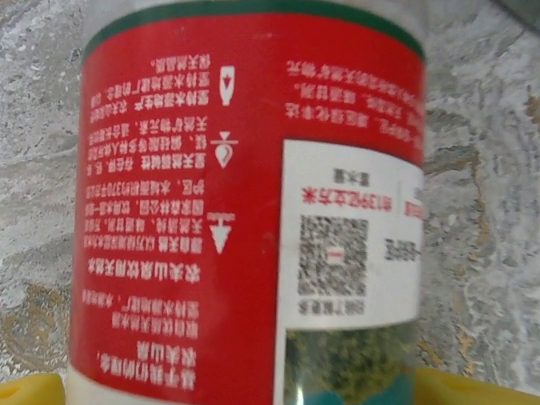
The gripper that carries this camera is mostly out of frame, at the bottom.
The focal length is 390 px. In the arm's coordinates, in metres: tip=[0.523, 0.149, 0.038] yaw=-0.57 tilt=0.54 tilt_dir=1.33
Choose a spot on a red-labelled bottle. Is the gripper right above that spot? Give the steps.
Red-labelled bottle: pixel (245, 200)
Where the gripper would land: (229, 388)
Error right in the picture ≈ 0.011 m
Error up in the picture ≈ 0.037 m
Picture right, in the arm's axes = (cos(yaw), sin(yaw)) = (cos(-0.57), sin(-0.57)) = (0.842, -0.540)
Picture up, in the arm's axes = (-sin(yaw), cos(yaw)) = (0.540, 0.842)
Move = error right · picture right + error up · picture up = 0.011 · (0.842, -0.540) + 0.037 · (0.540, 0.842) = (0.029, 0.025) m
Target = tip + move = (0.523, 0.149) + (0.029, 0.025) = (0.552, 0.174) m
Length of the move = √(0.029² + 0.025²) = 0.038 m
Lined up (within 0.02 m)? 0.038 ≥ 0.02, so no
